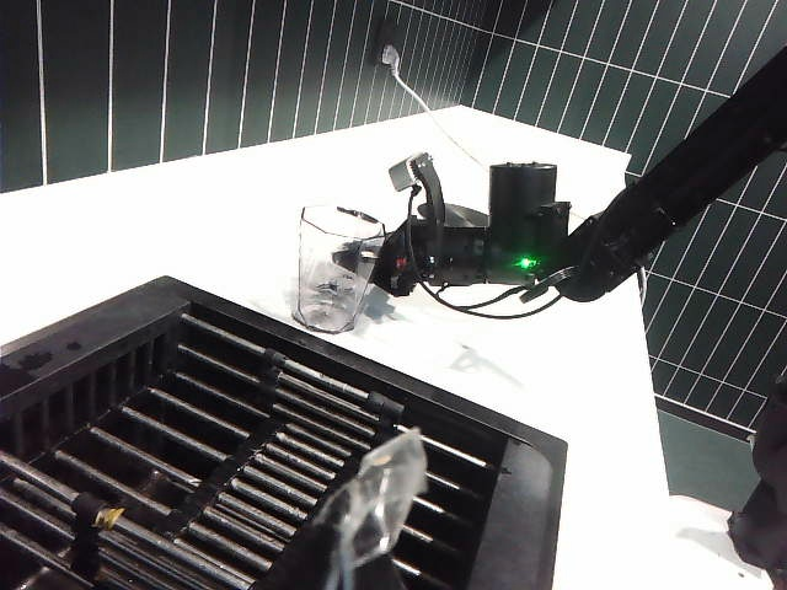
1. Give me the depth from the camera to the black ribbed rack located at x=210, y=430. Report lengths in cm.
47.3 centimetres
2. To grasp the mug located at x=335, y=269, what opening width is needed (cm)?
6.4 centimetres
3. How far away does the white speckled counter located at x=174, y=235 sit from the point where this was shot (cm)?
63.0 centimetres
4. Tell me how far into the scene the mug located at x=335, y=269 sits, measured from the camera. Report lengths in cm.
48.6 centimetres
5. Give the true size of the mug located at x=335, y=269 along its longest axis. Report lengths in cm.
11.6 centimetres
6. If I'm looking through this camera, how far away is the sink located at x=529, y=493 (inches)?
15.2 inches
